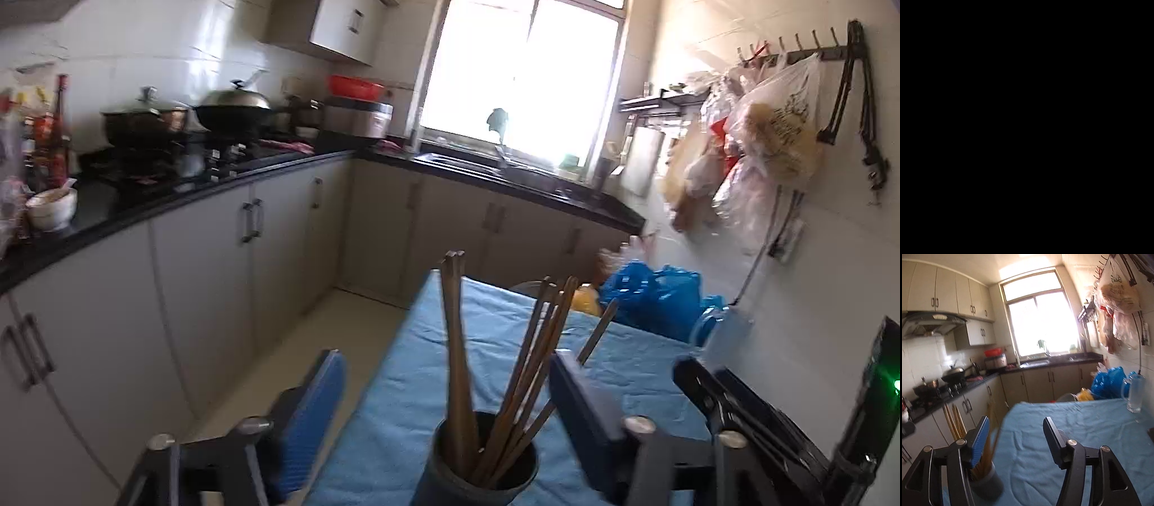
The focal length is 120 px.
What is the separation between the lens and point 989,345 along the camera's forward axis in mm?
2029

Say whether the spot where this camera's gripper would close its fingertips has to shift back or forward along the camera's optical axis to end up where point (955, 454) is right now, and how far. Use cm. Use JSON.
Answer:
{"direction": "back", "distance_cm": 7.4}

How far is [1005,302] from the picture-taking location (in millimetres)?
1938

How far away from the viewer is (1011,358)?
2153mm

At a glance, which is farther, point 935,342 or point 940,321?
point 935,342

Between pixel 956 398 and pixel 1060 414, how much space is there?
2.890ft

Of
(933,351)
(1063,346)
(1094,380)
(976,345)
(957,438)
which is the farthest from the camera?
(1063,346)

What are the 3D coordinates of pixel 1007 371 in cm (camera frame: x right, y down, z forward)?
(-28.6, -12.5, 165.7)

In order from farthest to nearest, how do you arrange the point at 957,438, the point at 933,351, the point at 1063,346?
the point at 1063,346, the point at 933,351, the point at 957,438

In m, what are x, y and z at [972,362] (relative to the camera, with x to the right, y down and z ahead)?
(-0.942, -0.311, 1.876)

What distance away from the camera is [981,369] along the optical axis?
1926 millimetres

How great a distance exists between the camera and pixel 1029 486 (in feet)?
0.64

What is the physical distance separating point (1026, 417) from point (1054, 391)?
3.537 ft

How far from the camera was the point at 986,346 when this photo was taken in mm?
2157

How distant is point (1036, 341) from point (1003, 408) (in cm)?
127.0

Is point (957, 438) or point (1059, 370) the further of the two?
point (1059, 370)

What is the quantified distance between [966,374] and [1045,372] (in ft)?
3.89

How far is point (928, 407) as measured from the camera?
0.67 m

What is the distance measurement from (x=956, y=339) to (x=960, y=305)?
0.54m

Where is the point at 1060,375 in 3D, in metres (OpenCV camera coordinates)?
(0.414, -0.053, 1.462)

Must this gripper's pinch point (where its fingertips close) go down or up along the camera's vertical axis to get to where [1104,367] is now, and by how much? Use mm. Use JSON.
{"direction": "up", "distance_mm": 184}

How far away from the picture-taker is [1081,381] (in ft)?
4.59

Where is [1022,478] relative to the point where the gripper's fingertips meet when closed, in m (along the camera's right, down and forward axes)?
(0.006, 0.198, 0.094)

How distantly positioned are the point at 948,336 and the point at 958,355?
0.33 meters

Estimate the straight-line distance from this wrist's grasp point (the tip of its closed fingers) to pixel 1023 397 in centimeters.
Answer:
157.6

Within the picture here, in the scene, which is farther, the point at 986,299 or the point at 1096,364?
the point at 986,299

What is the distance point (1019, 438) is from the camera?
38.5 centimetres
